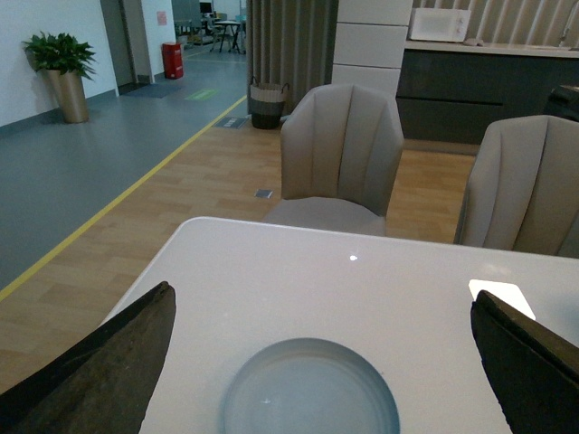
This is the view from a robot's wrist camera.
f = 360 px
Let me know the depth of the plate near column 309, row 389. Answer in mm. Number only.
454

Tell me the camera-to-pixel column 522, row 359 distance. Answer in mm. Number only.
78

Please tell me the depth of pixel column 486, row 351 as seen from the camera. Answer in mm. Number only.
93

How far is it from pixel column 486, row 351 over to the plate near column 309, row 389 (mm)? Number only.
402

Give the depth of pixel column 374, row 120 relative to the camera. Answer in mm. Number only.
1108

